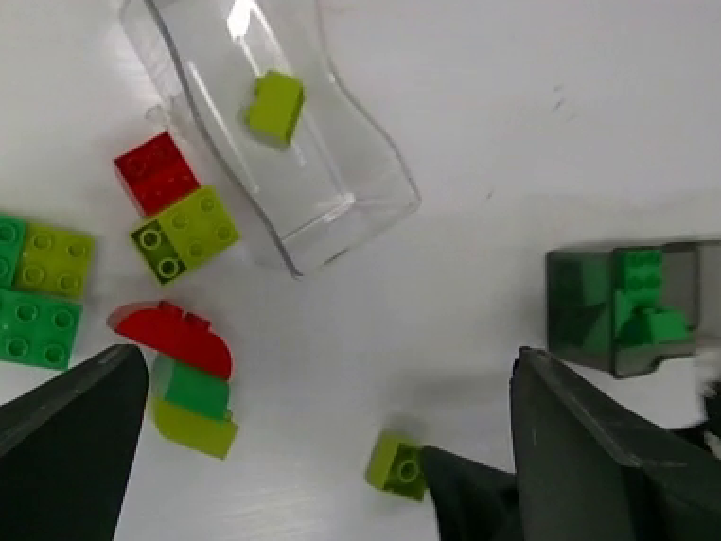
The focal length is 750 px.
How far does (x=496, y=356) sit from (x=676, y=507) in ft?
1.395

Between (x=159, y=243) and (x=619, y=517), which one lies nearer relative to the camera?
(x=619, y=517)

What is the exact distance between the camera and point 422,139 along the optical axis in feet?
1.498

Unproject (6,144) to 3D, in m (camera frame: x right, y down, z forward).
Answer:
(-0.171, -0.061, 0.353)

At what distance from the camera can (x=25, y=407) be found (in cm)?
10.7

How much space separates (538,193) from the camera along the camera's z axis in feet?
1.636

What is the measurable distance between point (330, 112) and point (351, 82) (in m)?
0.023

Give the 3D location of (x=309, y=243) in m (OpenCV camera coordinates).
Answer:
(-0.029, -0.016, 0.426)

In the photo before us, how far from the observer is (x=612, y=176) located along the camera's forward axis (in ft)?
1.728

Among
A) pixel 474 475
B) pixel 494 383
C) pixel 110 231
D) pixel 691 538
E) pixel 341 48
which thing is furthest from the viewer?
pixel 494 383

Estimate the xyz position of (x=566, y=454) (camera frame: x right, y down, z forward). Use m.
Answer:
(0.028, 0.025, 0.102)

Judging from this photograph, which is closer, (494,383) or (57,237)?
(57,237)

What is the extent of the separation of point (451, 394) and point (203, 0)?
0.276 m

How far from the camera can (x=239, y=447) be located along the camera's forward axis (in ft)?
1.358

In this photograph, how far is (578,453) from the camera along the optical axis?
0.096 m

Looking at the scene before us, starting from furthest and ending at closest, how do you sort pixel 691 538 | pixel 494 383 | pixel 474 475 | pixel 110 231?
pixel 494 383
pixel 110 231
pixel 474 475
pixel 691 538

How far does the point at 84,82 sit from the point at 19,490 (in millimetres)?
313

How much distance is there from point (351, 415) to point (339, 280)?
81mm

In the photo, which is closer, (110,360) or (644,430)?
(644,430)

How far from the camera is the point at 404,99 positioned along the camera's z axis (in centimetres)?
45.0

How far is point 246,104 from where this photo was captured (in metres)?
0.405

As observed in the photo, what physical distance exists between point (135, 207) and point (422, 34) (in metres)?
0.203

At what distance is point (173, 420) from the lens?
36.5 cm
